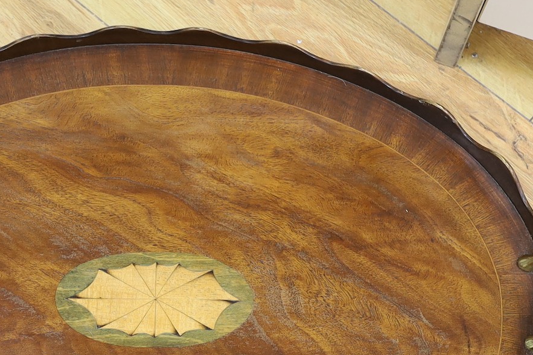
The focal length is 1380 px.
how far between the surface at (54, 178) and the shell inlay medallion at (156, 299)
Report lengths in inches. Looks like 4.9 inches.
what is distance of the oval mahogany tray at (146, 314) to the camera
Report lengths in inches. 40.2 inches.
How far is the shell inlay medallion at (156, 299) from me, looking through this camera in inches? It's about 40.4 inches away.
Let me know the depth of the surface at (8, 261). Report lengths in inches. The camera is 40.5 inches from the surface at (8, 261).
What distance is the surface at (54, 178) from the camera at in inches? That's 41.5 inches.
